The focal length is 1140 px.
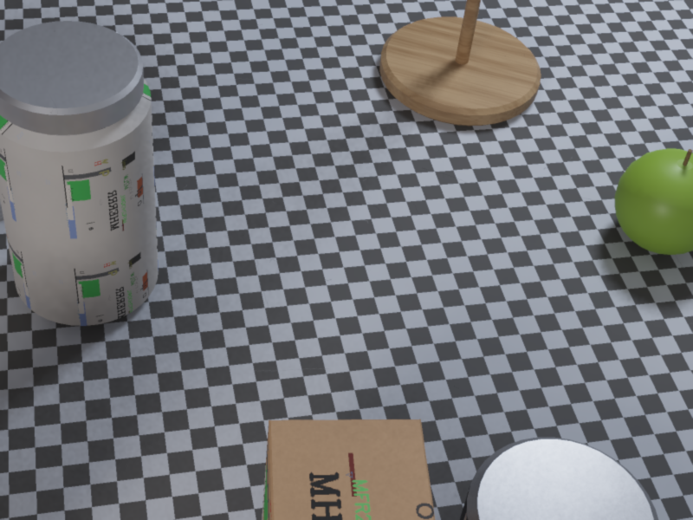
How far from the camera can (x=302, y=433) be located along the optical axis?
17.78 inches

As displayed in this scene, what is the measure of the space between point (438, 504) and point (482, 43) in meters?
0.354

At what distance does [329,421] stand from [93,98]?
0.562ft

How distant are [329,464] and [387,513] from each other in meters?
0.030

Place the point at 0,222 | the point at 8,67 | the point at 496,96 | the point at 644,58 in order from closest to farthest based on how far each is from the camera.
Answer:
the point at 8,67, the point at 0,222, the point at 496,96, the point at 644,58

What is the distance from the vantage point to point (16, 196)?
1.705 ft

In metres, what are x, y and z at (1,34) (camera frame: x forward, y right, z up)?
(0.747, -0.227, 0.148)

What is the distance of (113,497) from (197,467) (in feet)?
0.134

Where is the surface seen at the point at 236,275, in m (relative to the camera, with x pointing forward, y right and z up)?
(0.617, -0.060, -0.008)

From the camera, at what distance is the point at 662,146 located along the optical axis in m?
0.728

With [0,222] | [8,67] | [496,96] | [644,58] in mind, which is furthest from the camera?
[644,58]

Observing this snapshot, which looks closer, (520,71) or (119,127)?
(119,127)

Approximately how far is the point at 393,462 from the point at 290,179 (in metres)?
0.266

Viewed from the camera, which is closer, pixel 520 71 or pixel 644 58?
pixel 520 71

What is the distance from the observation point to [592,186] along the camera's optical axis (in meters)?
0.694

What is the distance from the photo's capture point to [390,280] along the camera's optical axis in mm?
625

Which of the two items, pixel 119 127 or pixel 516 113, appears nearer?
pixel 119 127

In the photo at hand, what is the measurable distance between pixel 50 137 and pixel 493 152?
0.309m

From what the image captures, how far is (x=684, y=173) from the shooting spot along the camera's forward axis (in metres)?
0.623

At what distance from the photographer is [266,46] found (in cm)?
76.4

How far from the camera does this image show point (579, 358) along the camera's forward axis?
598 mm

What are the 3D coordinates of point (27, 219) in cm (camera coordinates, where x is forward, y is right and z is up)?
(52.7, -14.8, 1.9)

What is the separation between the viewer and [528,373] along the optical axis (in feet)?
1.927
